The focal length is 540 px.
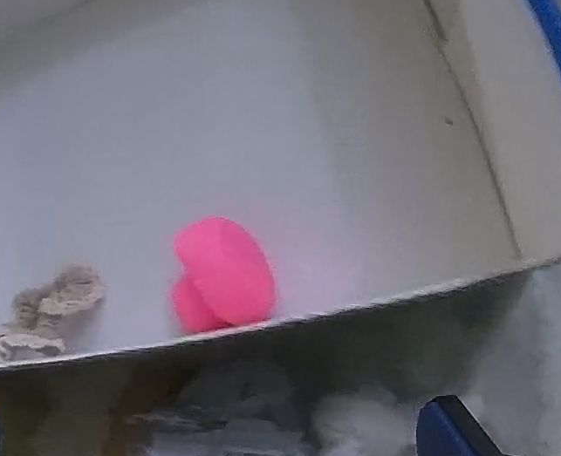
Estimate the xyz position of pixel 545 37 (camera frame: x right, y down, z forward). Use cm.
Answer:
(6.5, -4.6, 11.3)

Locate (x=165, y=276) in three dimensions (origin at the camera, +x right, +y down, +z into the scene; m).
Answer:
(-0.054, 0.023, 0.246)

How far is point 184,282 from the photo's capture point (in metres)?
0.217

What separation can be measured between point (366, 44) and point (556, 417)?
0.181m

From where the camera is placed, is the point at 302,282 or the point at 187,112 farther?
the point at 187,112

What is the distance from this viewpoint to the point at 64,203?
10.71 inches

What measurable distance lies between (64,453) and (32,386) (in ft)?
0.135

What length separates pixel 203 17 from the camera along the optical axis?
27.1 cm

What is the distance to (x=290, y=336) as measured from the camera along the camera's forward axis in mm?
217

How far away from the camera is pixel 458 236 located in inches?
8.55

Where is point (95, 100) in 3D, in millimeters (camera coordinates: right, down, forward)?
(-101, -72, 280)

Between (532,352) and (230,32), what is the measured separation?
0.206m

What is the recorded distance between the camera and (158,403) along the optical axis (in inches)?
8.79

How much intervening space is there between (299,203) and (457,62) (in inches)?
3.77

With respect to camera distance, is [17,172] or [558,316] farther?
[17,172]

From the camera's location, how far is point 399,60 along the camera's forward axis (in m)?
0.238

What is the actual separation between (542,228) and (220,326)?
12.8cm

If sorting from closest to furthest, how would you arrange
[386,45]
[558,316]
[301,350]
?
[558,316] < [301,350] < [386,45]

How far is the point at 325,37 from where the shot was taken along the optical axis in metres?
0.250

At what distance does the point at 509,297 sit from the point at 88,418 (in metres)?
0.195

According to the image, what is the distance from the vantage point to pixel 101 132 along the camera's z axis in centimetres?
27.5

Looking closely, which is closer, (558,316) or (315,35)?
(558,316)

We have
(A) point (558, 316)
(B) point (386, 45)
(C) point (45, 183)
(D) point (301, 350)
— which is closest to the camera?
(A) point (558, 316)
